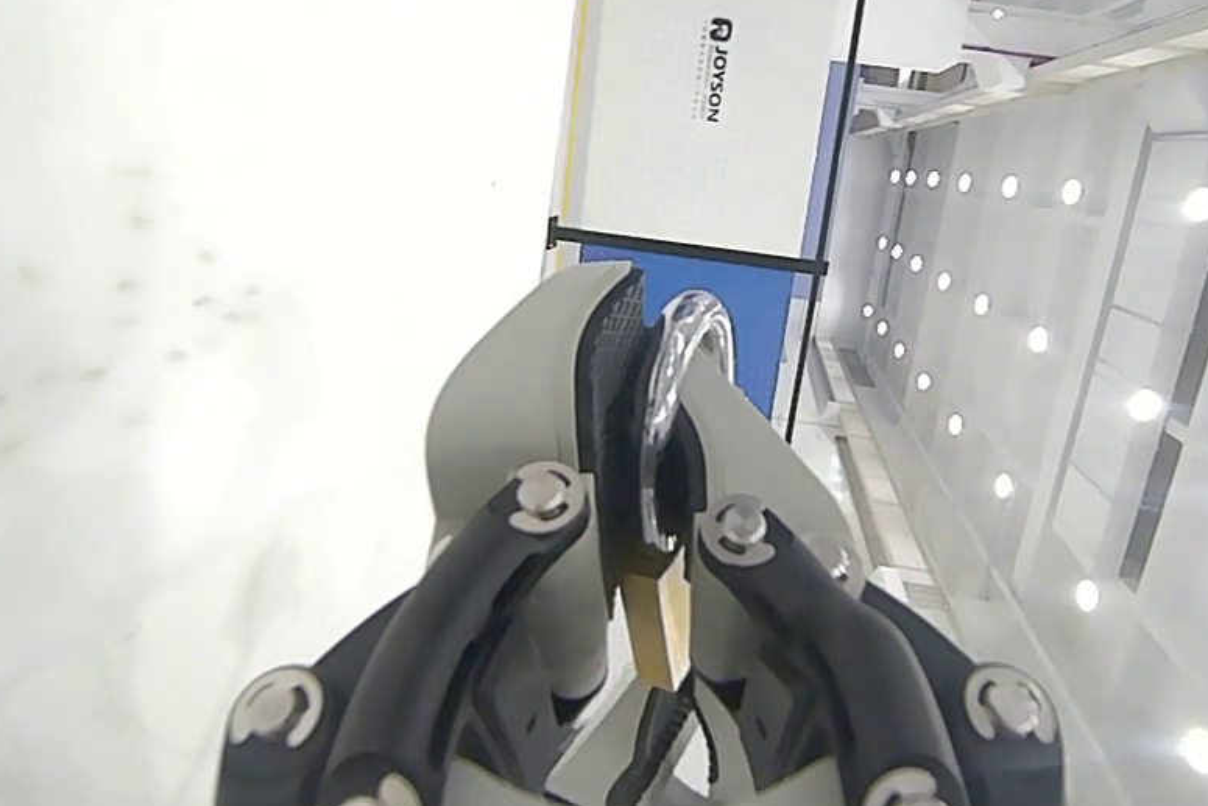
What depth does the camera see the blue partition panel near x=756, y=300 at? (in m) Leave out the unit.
2.980
